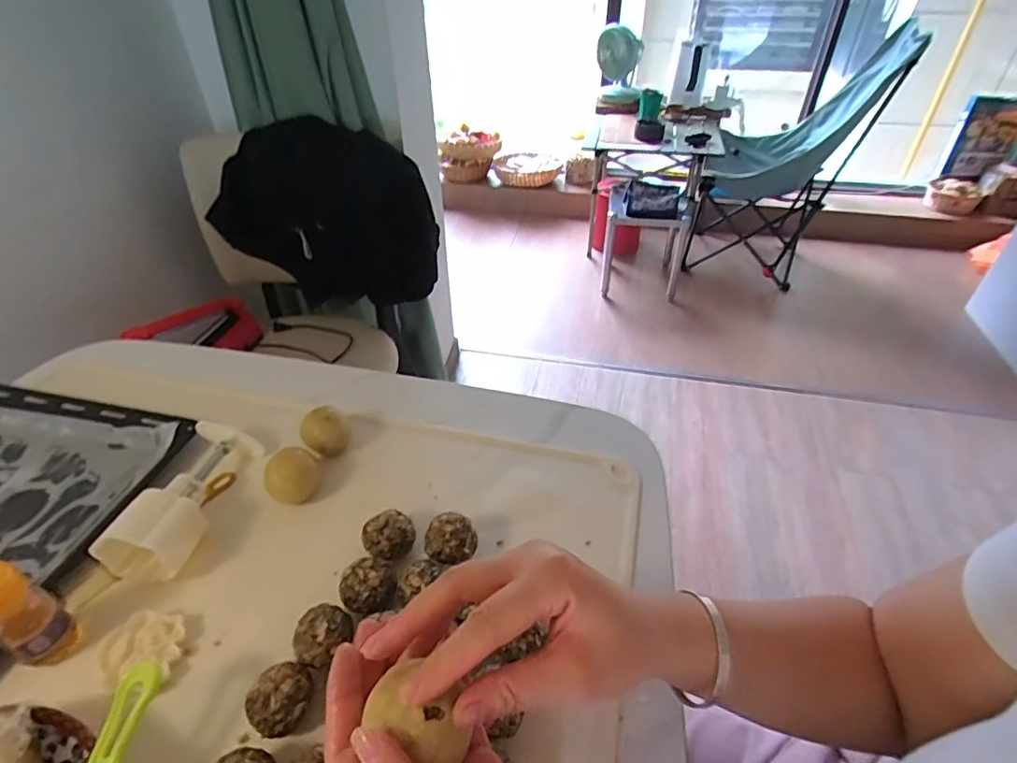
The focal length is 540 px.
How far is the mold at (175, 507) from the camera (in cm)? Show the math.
Edges: (243, 431), (114, 578)
Physical size ≈ 17.2 cm
Apparent size = √((243 - 114)² + (578 - 431)²) = 196 px
Depth = focal length · physical size / apparent size = 540 · 17.2 / 196 = 47.4 cm
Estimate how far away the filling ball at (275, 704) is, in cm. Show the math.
Edges: (280, 662), (280, 738)
Physical size ≈ 5.0 cm
Apparent size = 738 - 662 = 76 px
Depth = focal length · physical size / apparent size = 540 · 5.0 / 76 = 35.5 cm
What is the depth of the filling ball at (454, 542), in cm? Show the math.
Edges: (424, 539), (478, 540)
Physical size ≈ 4.5 cm
Apparent size = √((478 - 424)² + (540 - 539)²) = 54 px
Depth = focal length · physical size / apparent size = 540 · 4.5 / 54 = 45.0 cm
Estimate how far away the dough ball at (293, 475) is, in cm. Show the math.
Edges: (263, 475), (323, 475)
Physical size ≈ 5.5 cm
Apparent size = 323 - 263 = 60 px
Depth = focal length · physical size / apparent size = 540 · 5.5 / 60 = 49.5 cm
